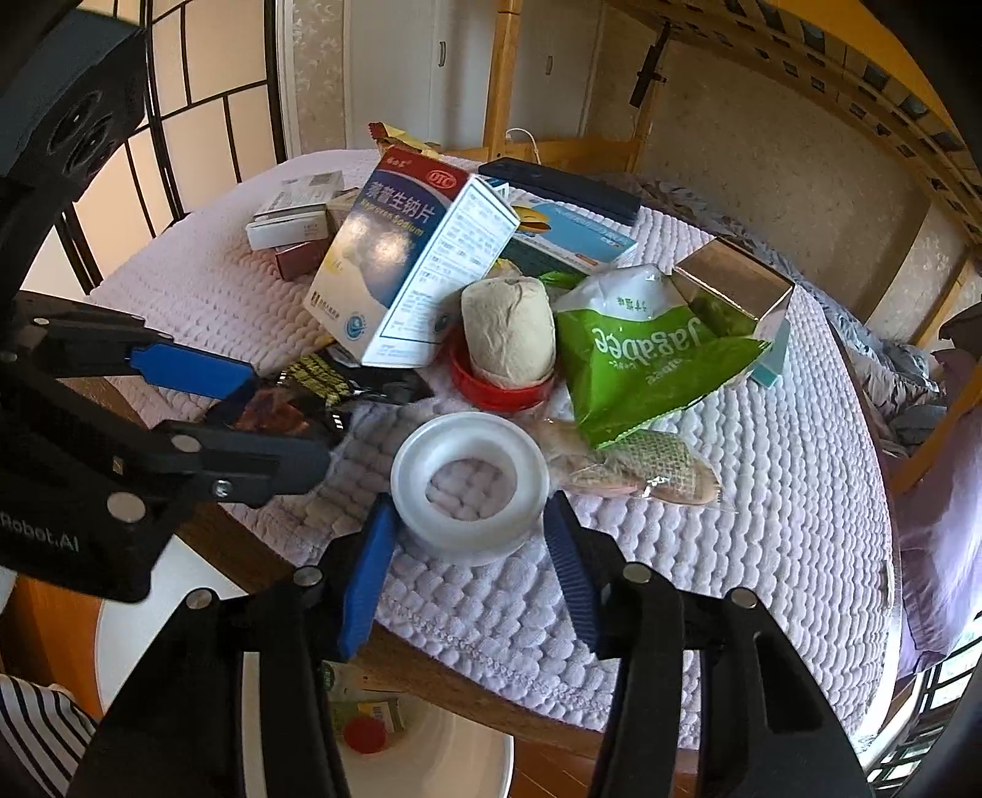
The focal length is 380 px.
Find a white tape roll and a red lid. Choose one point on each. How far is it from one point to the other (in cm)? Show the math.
White tape roll: pixel (458, 436), depth ≈ 12.7 cm
Red lid: pixel (482, 395), depth ≈ 14.5 cm
Difference in the image plane ≈ 1.7 cm
Depth difference = 14.5 − 12.7 = 1.8 cm
Distance = √(difference in the image plane² + depth difference²) = √(1.7² + 1.8²) = 2.5 cm
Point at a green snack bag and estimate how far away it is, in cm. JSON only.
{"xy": [639, 356], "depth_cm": 14.9}
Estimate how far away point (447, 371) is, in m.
0.16
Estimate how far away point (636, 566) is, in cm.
7.6
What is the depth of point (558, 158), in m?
1.32
